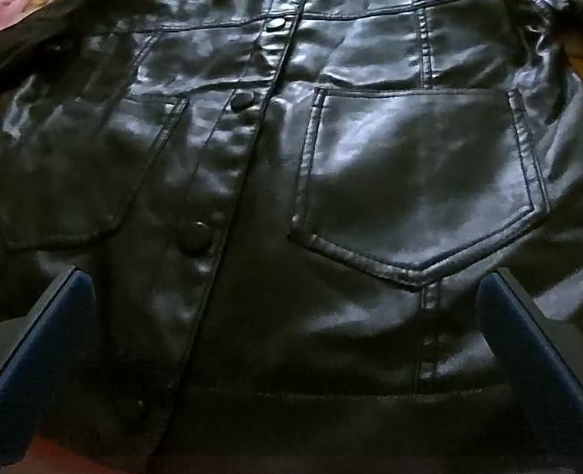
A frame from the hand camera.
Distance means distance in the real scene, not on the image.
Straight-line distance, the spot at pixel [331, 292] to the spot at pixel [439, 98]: 151 mm.
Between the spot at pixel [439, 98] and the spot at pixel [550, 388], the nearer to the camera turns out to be the spot at pixel [550, 388].
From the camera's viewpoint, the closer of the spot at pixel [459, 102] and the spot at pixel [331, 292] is the spot at pixel [331, 292].
